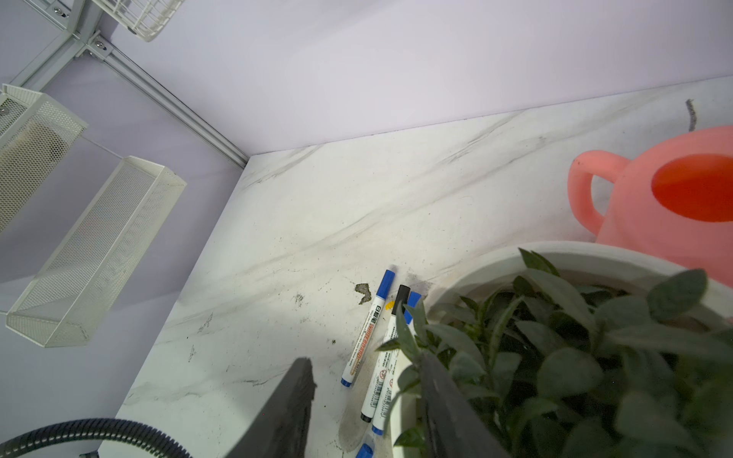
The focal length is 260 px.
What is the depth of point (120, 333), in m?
0.579
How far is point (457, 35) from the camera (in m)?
0.296
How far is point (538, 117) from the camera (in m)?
0.327
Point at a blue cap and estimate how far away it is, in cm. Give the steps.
Location: (385, 285)
Edges: (380, 297), (391, 271)
Span in the image = sqrt((391 - 380)^2 + (297 - 271)^2) = 28 px
Actual span: about 3.4 cm
Depth = focal length * actual span / span in the image = 260 * 3.4 / 28 = 31.6 cm
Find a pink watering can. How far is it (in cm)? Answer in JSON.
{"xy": [655, 191], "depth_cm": 14.6}
